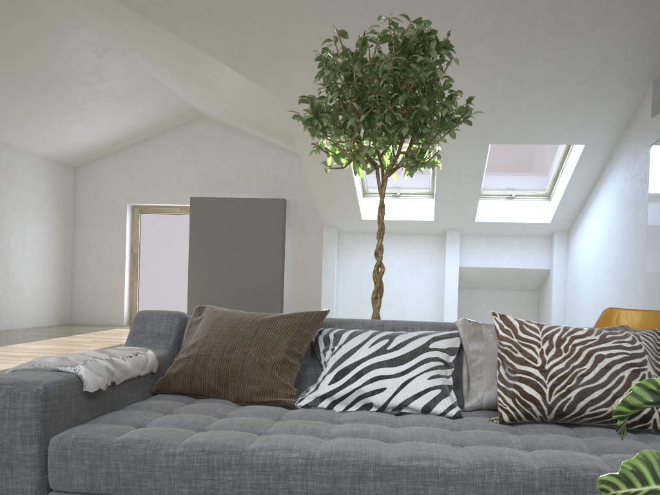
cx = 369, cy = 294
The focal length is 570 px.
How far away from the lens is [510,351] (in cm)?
181

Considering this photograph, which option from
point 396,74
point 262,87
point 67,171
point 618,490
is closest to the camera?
point 618,490

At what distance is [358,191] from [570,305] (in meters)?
3.40

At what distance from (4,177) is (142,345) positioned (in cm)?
798

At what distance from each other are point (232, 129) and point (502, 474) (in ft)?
31.2

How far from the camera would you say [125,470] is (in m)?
1.43

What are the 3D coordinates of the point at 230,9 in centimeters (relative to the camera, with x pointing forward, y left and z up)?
(497, 121, 248)

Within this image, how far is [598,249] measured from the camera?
6.92m

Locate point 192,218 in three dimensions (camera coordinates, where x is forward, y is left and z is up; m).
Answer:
(9.61, 2.98, 1.28)

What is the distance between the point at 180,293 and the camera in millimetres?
10193

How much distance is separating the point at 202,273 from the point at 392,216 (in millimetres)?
3469

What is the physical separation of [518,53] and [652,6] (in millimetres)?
1108

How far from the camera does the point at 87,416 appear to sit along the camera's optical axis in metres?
1.65

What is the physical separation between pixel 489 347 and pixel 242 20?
4343 mm

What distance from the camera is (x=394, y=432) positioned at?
1607mm

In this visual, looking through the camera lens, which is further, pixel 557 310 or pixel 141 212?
pixel 141 212

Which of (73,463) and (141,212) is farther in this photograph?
(141,212)

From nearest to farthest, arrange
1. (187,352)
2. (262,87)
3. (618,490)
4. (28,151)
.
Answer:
(618,490)
(187,352)
(262,87)
(28,151)

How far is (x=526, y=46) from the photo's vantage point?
16.8 ft

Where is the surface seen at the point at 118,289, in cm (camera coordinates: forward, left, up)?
(1009, 443, 10)

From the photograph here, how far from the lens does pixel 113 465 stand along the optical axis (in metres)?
1.43

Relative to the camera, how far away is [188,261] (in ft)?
31.6

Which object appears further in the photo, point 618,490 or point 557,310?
point 557,310
